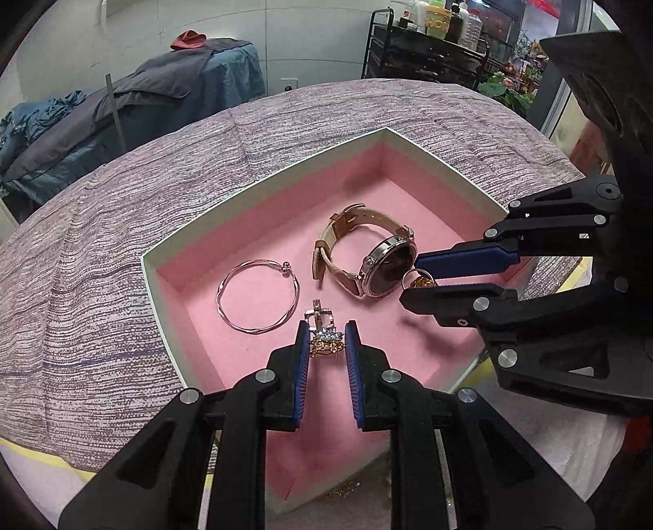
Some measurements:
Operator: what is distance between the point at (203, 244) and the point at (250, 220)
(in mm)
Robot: Estimated: 34 millimetres.
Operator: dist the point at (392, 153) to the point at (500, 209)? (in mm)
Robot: 97 millimetres
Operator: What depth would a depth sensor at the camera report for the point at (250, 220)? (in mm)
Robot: Depth: 155 millimetres.
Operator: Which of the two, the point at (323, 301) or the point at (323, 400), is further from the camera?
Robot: The point at (323, 301) is farther.
